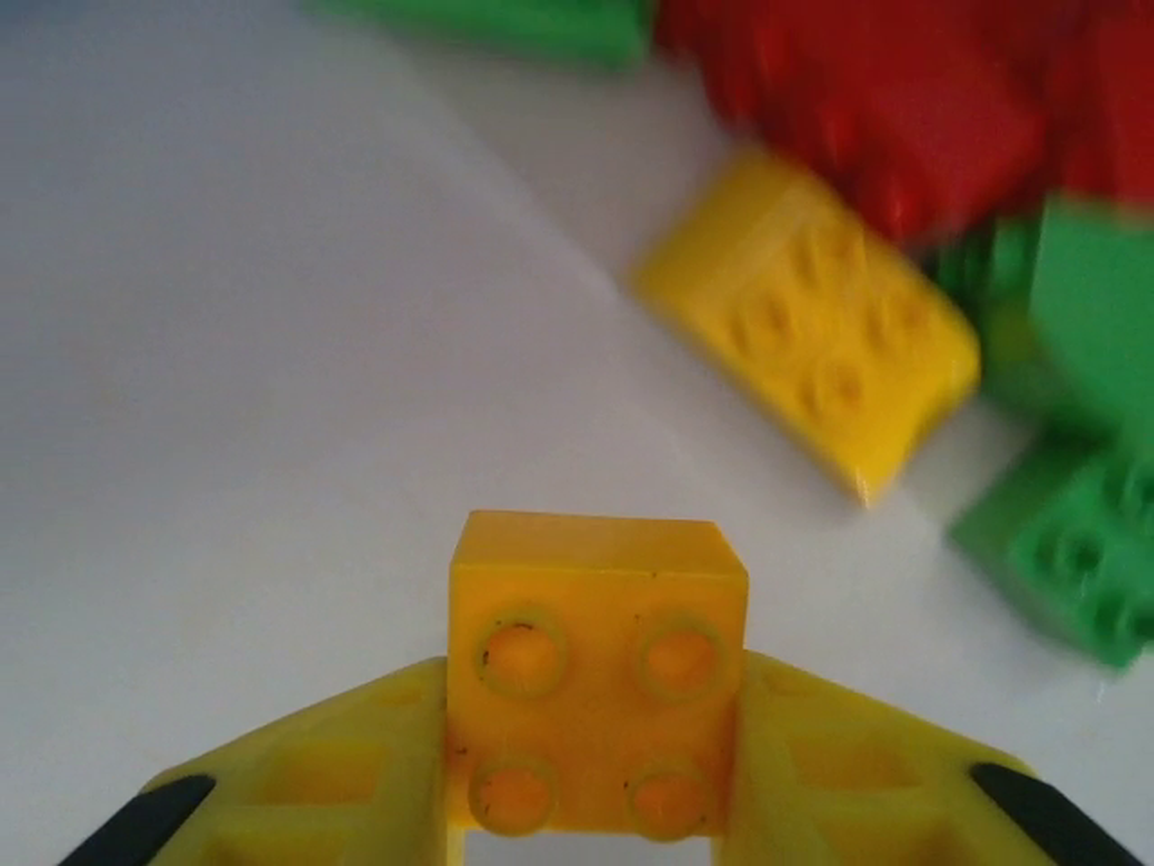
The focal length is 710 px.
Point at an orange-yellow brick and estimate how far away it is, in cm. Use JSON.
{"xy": [599, 626], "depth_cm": 7.4}
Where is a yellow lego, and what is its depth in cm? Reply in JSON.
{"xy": [815, 314], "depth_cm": 11.7}
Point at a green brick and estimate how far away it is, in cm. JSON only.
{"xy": [1059, 533], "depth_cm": 11.9}
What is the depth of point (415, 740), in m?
0.070
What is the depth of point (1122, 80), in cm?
10.6
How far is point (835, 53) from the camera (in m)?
0.105
